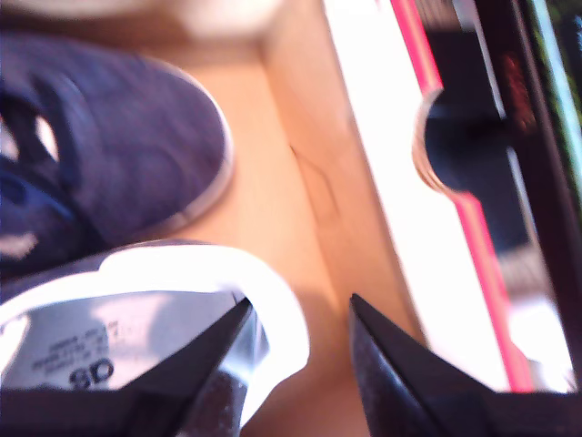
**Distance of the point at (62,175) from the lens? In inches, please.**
around 5.6 in

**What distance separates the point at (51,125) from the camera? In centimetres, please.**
around 14.4 cm

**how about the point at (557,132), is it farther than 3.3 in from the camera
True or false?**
true

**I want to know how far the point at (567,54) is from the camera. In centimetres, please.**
around 15.4 cm

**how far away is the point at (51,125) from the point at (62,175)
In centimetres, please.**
around 1.8 cm

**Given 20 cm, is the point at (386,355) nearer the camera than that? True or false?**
true

